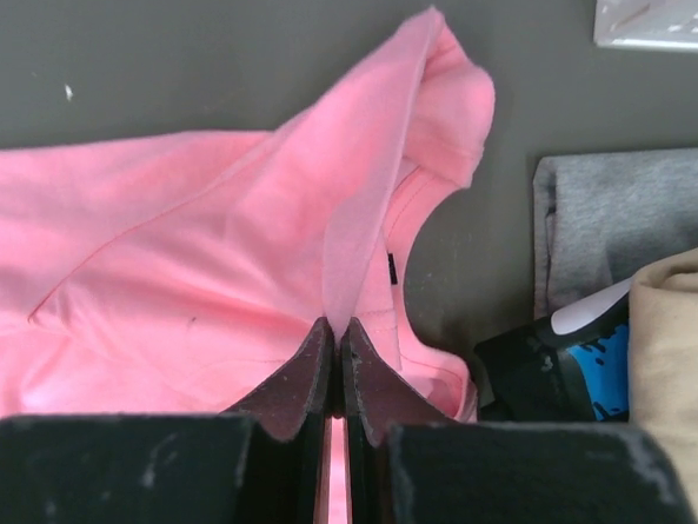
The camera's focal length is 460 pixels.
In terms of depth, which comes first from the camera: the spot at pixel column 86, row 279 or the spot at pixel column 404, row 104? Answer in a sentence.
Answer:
In the depth comparison of the spot at pixel column 86, row 279 and the spot at pixel column 404, row 104, the closer one is the spot at pixel column 404, row 104.
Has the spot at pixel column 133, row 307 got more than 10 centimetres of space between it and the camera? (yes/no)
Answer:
Yes.
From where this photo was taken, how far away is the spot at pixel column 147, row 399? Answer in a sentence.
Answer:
Measured from the camera, the spot at pixel column 147, row 399 is 23.3 centimetres away.
